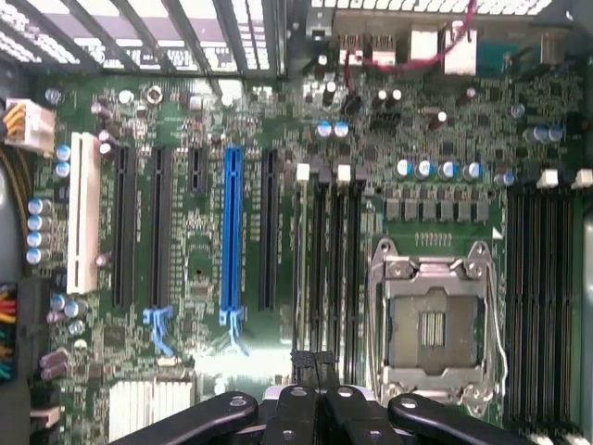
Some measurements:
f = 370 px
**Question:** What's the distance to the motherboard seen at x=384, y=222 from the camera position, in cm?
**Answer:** 21.4 cm

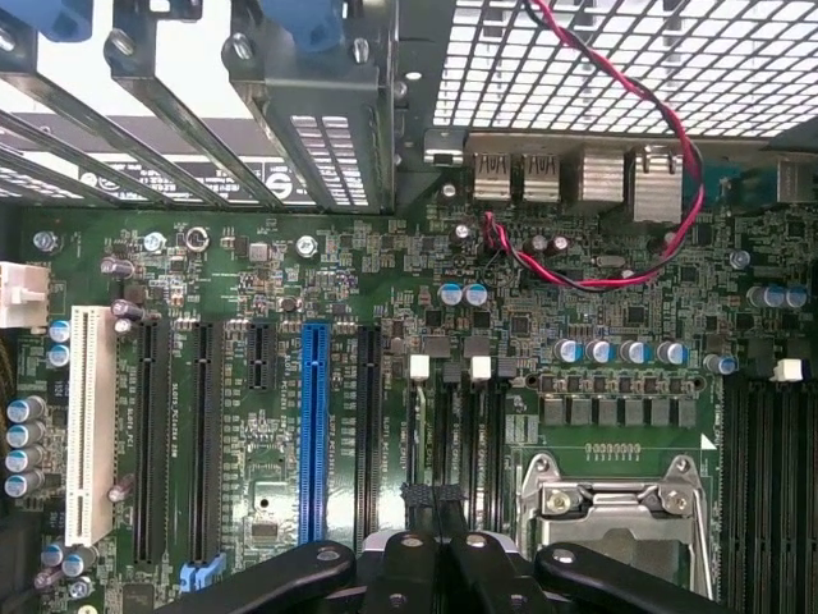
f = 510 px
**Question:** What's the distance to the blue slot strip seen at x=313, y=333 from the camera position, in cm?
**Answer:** 18.8 cm

